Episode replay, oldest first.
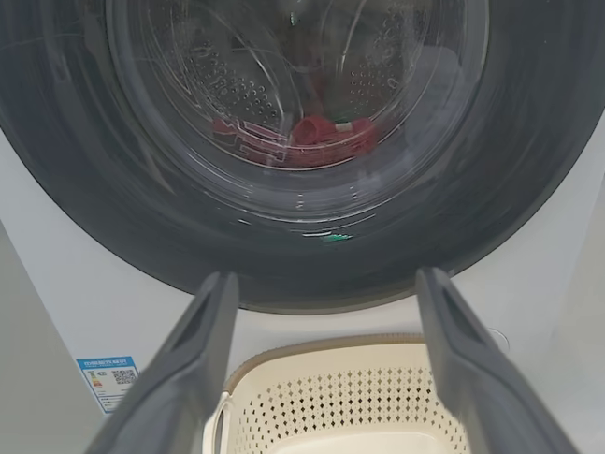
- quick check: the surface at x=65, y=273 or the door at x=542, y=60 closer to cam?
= door at x=542, y=60
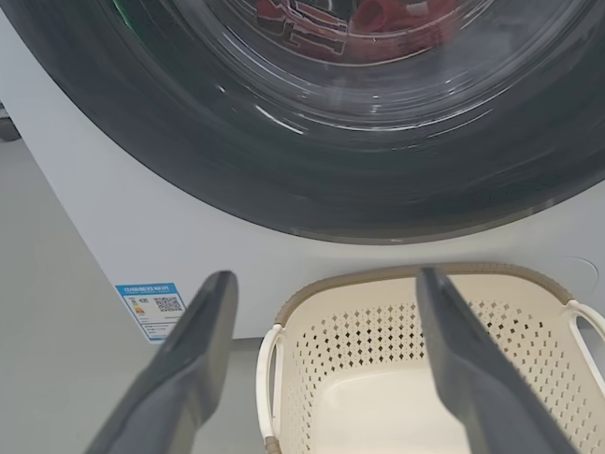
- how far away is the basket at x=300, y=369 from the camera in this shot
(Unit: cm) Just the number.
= 46.1
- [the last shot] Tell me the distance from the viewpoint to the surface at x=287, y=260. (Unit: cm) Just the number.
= 45.6
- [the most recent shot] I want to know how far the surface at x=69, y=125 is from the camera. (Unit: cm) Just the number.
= 36.3
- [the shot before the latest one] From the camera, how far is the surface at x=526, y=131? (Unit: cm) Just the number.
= 36.0
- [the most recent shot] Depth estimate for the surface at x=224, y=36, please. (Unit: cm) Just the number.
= 33.6
